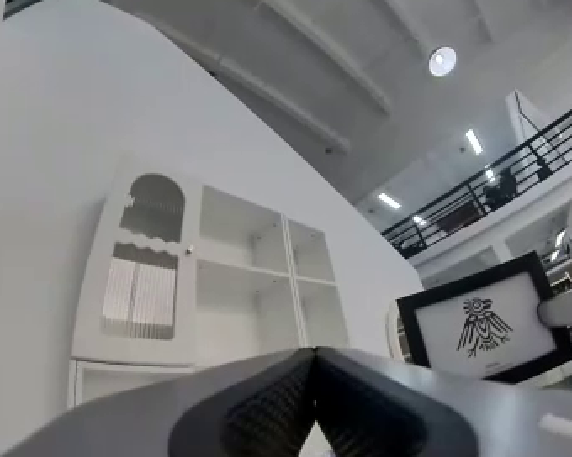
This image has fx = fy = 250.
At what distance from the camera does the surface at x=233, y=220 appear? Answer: 1140 mm
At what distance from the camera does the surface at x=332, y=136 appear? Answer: 4795 mm
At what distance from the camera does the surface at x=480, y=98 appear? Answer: 3786 mm
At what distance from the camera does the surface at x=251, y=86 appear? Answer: 3906 mm
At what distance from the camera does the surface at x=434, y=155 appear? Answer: 4816 mm
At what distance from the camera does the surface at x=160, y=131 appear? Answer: 1235 mm
